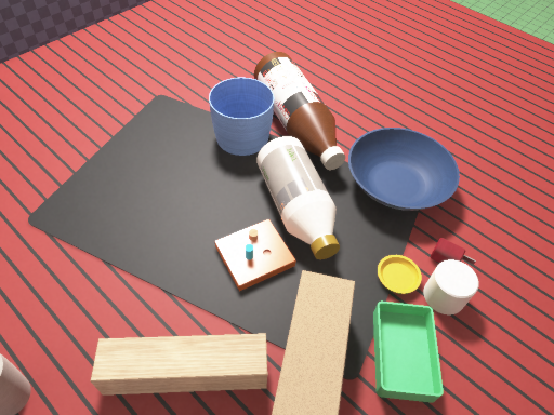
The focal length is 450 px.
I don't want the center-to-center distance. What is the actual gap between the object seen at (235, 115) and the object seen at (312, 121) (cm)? 1.1
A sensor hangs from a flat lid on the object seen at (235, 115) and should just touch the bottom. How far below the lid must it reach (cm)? 6.9
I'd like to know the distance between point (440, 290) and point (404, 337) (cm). 6.3
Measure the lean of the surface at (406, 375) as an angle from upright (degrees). 90
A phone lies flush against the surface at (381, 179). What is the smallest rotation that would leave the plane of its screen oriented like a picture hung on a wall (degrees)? 90
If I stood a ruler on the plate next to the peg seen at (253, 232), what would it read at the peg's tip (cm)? 0.9
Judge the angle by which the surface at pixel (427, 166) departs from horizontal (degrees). 41
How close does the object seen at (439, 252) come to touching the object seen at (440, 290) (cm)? 1.4
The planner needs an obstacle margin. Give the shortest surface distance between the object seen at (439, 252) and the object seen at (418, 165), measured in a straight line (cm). 3.9
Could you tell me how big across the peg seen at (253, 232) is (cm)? 1.1
